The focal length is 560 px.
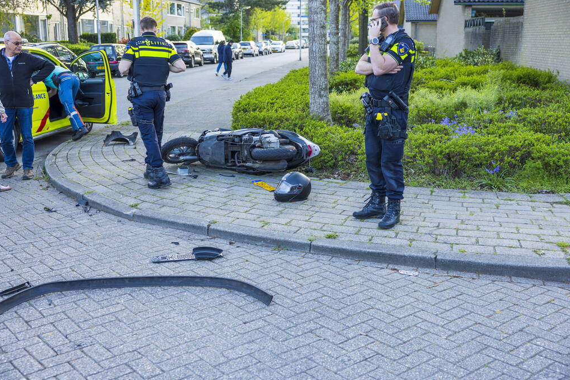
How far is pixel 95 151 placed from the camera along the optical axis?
881 cm

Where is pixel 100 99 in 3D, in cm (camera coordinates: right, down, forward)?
(-333, -164, 1006)

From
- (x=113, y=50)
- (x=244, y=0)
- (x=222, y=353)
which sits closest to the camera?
(x=222, y=353)

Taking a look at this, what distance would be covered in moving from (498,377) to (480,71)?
1386 cm

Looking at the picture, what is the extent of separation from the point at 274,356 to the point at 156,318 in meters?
0.94

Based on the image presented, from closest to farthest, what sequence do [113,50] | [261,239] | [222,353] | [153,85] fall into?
[222,353]
[261,239]
[153,85]
[113,50]

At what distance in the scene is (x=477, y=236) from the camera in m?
5.00

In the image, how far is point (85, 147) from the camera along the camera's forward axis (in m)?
9.17

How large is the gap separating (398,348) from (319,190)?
3.38m

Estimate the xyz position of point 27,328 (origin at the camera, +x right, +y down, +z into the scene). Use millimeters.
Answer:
(-1659, 895, 3602)

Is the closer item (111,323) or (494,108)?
(111,323)

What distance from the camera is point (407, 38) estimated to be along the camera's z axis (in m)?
5.12

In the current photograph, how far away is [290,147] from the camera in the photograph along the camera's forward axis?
6.83 metres

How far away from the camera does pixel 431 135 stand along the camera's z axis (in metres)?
7.32

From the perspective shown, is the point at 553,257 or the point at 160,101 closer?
the point at 553,257

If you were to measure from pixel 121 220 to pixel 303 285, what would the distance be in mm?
2518

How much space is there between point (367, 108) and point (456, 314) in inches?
89.4

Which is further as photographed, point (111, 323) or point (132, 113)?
point (132, 113)

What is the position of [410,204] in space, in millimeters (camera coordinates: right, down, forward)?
(1344, 151, 5989)

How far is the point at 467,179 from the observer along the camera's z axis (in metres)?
6.74

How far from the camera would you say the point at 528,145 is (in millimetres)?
6815

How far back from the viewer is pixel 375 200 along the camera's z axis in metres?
5.62

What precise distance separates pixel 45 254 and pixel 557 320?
410 cm
